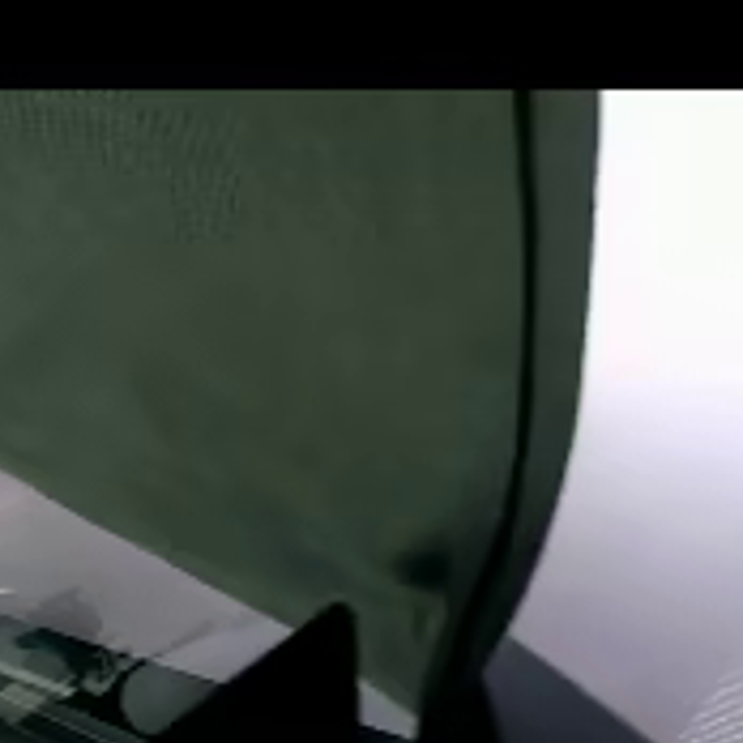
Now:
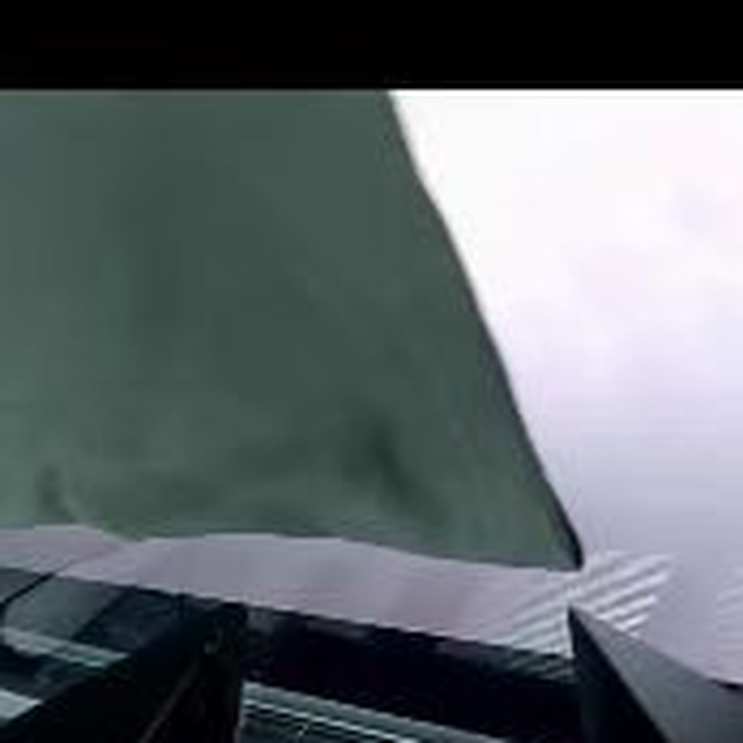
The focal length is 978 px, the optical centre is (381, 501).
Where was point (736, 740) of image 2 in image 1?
on the gripper
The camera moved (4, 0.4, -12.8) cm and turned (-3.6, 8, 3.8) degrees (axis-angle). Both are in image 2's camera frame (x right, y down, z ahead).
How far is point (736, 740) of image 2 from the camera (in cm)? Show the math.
Same point in image 1: it moves with the camera, so can't triangulate
Estimated depth ~ 14.4 cm
